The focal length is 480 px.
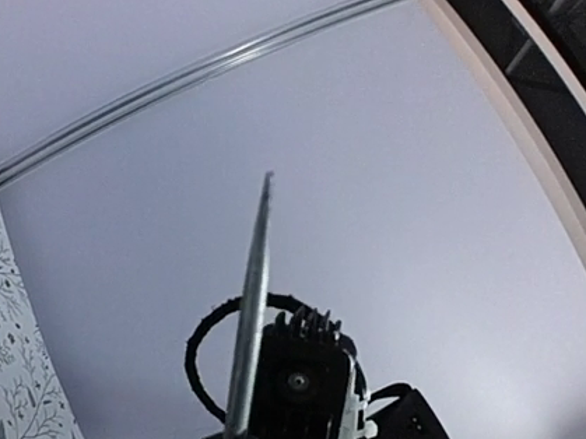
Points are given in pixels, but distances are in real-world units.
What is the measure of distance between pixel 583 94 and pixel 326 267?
1715 millimetres

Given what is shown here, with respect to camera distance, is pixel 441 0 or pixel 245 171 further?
pixel 441 0

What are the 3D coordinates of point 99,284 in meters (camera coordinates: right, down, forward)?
(-0.326, 0.110, 0.757)

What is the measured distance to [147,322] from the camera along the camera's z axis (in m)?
0.744

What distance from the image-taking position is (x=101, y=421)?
0.695 metres

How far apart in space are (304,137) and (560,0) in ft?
5.675

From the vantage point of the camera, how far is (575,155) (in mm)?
2170

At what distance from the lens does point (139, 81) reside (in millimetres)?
811

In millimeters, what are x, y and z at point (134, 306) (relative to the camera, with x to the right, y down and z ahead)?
(-261, 145, 750)

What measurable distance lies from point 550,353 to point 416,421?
0.664 metres

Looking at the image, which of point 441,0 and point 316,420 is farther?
point 441,0

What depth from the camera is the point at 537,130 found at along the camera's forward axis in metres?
2.195

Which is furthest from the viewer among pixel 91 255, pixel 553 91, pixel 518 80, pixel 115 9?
pixel 518 80

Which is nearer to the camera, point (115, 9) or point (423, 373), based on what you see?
point (115, 9)

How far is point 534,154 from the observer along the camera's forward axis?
2156mm

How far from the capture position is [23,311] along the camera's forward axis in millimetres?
660

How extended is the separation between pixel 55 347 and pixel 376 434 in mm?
669

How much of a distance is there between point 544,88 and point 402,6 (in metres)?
1.684

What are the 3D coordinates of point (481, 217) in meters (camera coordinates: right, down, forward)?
(0.339, -0.006, 0.814)

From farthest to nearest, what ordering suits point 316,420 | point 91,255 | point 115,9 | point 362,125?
point 362,125, point 91,255, point 115,9, point 316,420

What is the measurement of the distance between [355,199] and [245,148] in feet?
0.694

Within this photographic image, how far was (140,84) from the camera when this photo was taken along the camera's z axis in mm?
823

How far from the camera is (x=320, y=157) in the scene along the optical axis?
0.832 m
